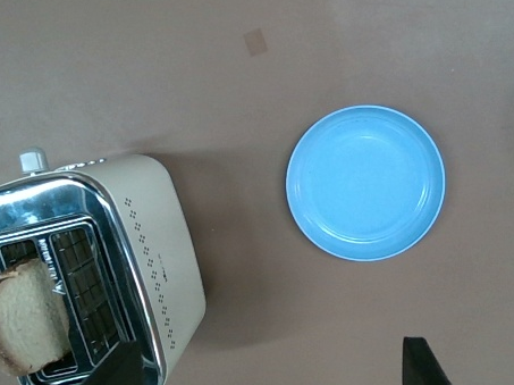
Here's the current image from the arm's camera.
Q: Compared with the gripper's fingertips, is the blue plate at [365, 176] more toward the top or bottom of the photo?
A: top
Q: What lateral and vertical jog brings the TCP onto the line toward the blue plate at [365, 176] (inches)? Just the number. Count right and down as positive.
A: 3.5, -1.3
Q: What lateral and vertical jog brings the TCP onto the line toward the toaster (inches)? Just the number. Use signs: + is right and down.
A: -7.0, -0.2
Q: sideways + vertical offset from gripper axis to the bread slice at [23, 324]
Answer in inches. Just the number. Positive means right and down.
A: -9.7, 3.5
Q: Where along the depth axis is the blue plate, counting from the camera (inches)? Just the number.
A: 22.2
